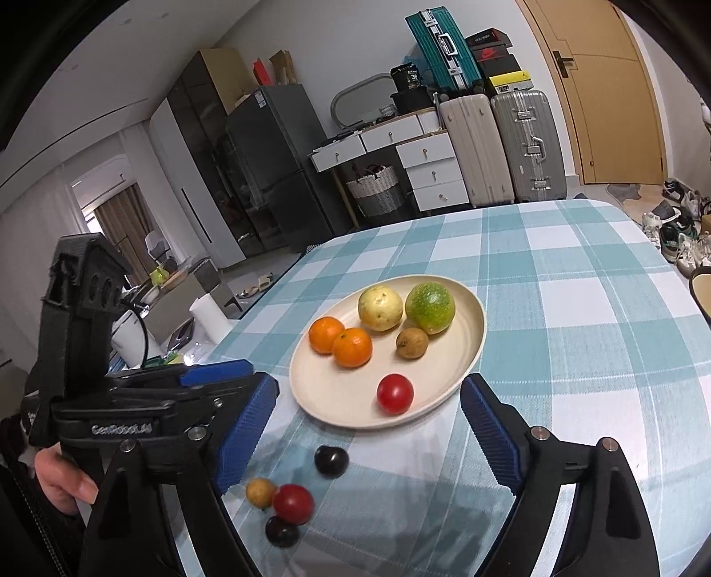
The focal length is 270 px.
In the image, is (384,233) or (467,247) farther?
(384,233)

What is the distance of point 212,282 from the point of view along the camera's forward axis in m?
1.579

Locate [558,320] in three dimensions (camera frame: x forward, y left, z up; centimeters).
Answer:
(21.0, -17.7, -1.2)

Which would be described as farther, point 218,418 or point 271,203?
point 271,203

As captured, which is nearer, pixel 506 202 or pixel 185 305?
pixel 185 305

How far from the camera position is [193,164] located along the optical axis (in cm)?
214.9

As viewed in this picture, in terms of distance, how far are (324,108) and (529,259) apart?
7.501 ft

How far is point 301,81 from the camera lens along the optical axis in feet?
5.542

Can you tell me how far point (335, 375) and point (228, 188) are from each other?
8.923ft

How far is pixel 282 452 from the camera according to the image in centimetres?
21.3

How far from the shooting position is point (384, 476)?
6.59 inches

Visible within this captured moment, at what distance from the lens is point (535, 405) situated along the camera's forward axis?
16.2 centimetres

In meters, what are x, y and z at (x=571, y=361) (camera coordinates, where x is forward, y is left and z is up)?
(0.173, -0.164, -0.043)

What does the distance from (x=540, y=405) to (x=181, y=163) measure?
3423 millimetres

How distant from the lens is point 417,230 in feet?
1.650

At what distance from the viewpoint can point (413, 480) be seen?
0.157m

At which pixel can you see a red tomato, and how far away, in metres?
(394, 393), 0.195 metres

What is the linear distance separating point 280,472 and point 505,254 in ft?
1.186

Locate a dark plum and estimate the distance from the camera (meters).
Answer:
(331, 460), 0.172 meters

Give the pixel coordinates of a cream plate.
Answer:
(470,351)
